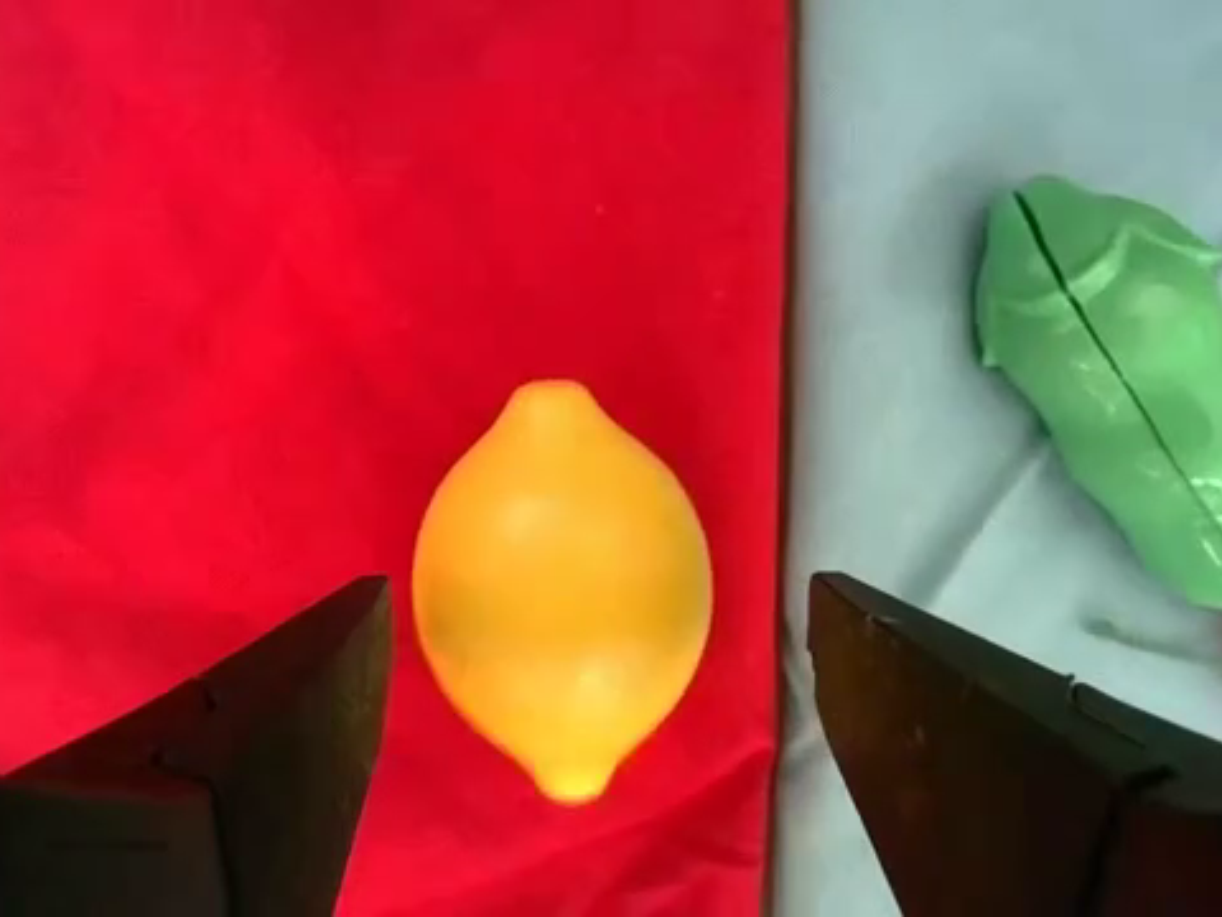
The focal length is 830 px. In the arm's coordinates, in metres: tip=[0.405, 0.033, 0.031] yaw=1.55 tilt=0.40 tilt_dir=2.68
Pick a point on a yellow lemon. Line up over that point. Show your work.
Yellow lemon: at (566, 587)
Spot straight below the gripper: (577, 611)
Offset right in the image ≈ -0.002 m
Offset up in the image ≈ 0.003 m
Image right, in the arm's axes = (cos(yaw), sin(yaw)) = (cos(1.55), sin(1.55)) = (0.021, 1.000)
Image up, in the arm's axes = (-sin(yaw), cos(yaw)) = (-1.000, 0.021)
Move = offset right × image right + offset up × image up = -0.002 × (0.021, 1.000) + 0.003 × (-1.000, 0.021) = (-0.003, -0.002) m
Goal = tip + move = (0.405, 0.033) + (-0.003, -0.002) = (0.402, 0.031) m
Distance to move = √((-0.003)² + (-0.002)²) = 0.004 m
Already lined up (within 0.02 m)? 0.004 < 0.02, so yes
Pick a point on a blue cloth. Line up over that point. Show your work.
Blue cloth: at (902, 154)
Spot straight below the gripper: (577, 611)
Offset right in the image ≈ 0.065 m
Offset up in the image ≈ 0.074 m
Image right, in the arm's axes = (cos(yaw), sin(yaw)) = (cos(1.55), sin(1.55)) = (0.021, 1.000)
Image up, in the arm's axes = (-sin(yaw), cos(yaw)) = (-1.000, 0.021)
Move = offset right × image right + offset up × image up = 0.065 × (0.021, 1.000) + 0.074 × (-1.000, 0.021) = (-0.073, 0.067) m
Goal = tip + move = (0.405, 0.033) + (-0.073, 0.067) = (0.332, 0.100) m
Distance to move = √((-0.073)² + 0.067²) = 0.099 m
Already lined up (within 0.02 m)? 0.099 ≥ 0.02, so no
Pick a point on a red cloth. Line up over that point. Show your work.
Red cloth: at (62, 304)
Spot straight below the gripper: (577, 611)
Offset right in the image ≈ -0.072 m
Offset up in the image ≈ 0.044 m
Image right, in the arm's axes = (cos(yaw), sin(yaw)) = (cos(1.55), sin(1.55)) = (0.021, 1.000)
Image up, in the arm's axes = (-sin(yaw), cos(yaw)) = (-1.000, 0.021)
Move = offset right × image right + offset up × image up = -0.072 × (0.021, 1.000) + 0.044 × (-1.000, 0.021) = (-0.046, -0.071) m
Goal = tip + move = (0.405, 0.033) + (-0.046, -0.071) = (0.359, -0.038) m
Distance to move = √((-0.046)² + (-0.071)²) = 0.085 m
Already lined up (within 0.02 m)? 0.085 ≥ 0.02, so no
